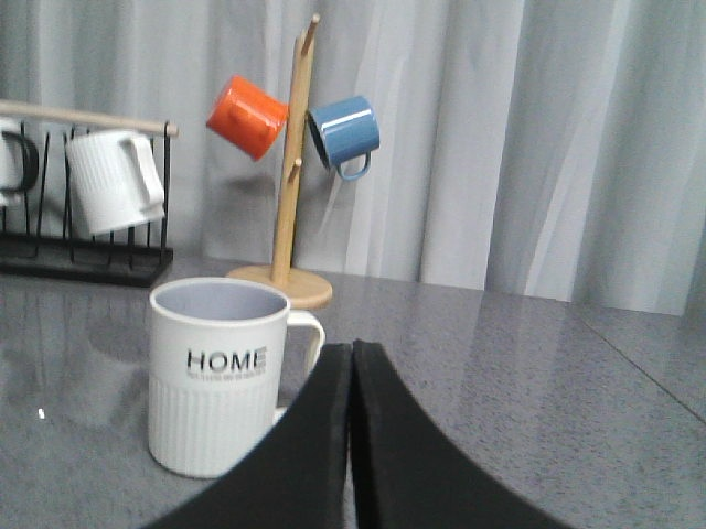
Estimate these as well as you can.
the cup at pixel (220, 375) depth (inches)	12
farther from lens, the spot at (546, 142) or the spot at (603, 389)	spot at (546, 142)
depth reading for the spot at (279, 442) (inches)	3
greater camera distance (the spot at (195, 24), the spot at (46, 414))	spot at (195, 24)
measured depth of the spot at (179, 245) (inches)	31
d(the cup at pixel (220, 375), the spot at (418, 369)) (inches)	10
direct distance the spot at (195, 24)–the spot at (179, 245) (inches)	12
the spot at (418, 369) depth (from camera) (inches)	20
